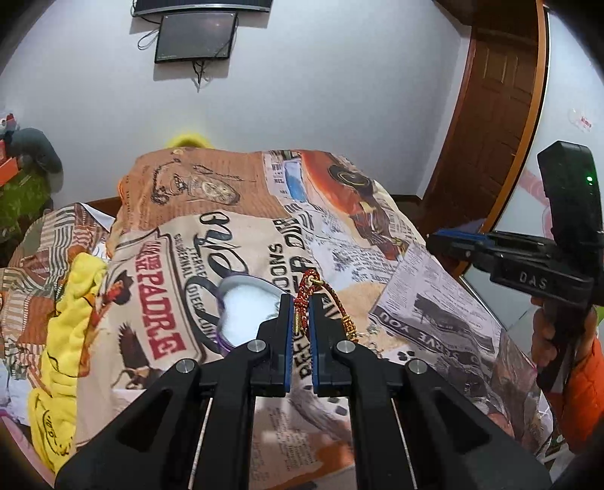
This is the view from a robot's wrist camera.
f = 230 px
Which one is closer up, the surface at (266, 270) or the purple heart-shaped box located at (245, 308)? Between the surface at (266, 270) and the purple heart-shaped box located at (245, 308), the one more in the foreground is the purple heart-shaped box located at (245, 308).
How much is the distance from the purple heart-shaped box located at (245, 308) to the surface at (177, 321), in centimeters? Measured in 3D, the distance from the purple heart-shaped box located at (245, 308) to the surface at (177, 321) is 8.0 cm.
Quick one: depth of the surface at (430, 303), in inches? The distance from the camera to the surface at (430, 303) is 13.2 in.
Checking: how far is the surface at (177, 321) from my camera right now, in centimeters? In camera coordinates, the surface at (177, 321) has a depth of 21.9 cm.
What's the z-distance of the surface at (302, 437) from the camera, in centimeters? In camera coordinates, the surface at (302, 437) has a depth of 13.7 cm.
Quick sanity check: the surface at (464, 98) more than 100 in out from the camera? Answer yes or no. no
